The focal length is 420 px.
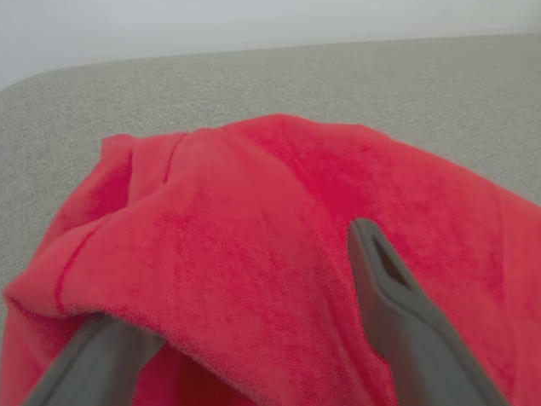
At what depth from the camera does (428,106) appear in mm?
385

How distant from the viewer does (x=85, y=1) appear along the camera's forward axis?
16.99 inches

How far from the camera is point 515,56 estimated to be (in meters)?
0.50

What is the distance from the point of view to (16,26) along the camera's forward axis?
422 millimetres

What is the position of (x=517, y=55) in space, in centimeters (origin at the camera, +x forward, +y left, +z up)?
(50.2, -28.4, 17.0)

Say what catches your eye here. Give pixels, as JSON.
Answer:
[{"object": "clothing", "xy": [292, 255]}]

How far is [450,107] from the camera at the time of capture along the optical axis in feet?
1.29

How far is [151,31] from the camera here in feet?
1.59

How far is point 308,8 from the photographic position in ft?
1.77

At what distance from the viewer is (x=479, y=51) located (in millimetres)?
484
